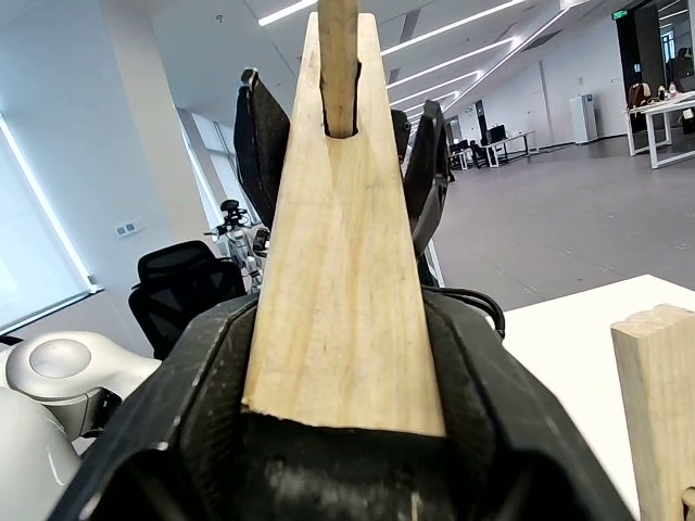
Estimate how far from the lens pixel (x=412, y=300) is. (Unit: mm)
76 millimeters.
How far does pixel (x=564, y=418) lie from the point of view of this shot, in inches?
2.2 inches.
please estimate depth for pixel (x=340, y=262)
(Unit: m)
0.081 meters.
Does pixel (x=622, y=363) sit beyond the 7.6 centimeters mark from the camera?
Yep.
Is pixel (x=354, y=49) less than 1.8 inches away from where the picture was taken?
Nope.
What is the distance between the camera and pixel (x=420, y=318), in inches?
2.9 inches.
